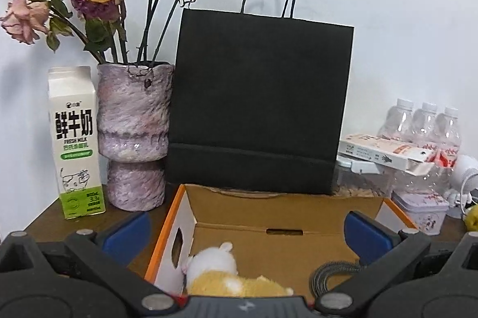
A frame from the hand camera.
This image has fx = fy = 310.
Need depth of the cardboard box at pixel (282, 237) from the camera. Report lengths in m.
0.453 m

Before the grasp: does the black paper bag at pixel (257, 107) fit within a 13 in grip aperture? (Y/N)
Y

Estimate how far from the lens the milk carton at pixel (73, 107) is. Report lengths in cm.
38.6 cm

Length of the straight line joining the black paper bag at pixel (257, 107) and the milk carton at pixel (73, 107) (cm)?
26.9 cm

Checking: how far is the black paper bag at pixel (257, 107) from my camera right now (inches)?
17.2 in

